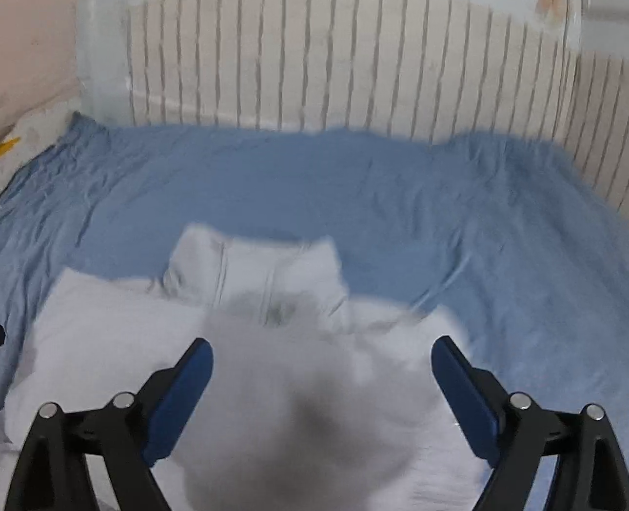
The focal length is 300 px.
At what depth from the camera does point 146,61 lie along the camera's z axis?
2.996 ft

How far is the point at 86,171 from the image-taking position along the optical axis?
72.6 centimetres

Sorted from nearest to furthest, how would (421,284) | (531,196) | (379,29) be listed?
(421,284) < (531,196) < (379,29)

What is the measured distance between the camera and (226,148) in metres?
0.843

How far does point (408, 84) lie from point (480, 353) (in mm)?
930

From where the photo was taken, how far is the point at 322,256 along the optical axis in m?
0.397

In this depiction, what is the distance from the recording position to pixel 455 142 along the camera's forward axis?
2.944 ft

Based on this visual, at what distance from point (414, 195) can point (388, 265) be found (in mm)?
260

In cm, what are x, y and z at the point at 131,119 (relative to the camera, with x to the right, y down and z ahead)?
(-81.8, -60.4, 106.3)

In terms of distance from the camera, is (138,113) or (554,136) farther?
(138,113)

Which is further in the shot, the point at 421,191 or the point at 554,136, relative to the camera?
the point at 554,136

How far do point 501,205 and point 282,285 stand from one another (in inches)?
23.91

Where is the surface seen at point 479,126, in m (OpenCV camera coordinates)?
(0.616, -0.484, 0.932)

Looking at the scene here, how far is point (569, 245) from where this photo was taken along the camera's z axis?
0.510 meters

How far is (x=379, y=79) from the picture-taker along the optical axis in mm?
904

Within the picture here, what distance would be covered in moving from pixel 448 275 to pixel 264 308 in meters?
0.293

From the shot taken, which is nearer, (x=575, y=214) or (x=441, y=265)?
(x=441, y=265)

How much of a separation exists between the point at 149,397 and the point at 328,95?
42.84 inches

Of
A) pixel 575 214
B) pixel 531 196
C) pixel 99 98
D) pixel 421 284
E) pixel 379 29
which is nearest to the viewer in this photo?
pixel 421 284

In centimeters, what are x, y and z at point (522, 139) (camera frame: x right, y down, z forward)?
(79.5, -44.7, 88.9)

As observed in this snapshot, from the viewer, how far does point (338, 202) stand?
0.611 m

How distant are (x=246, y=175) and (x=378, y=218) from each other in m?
0.338

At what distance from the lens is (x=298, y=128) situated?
41.60 inches
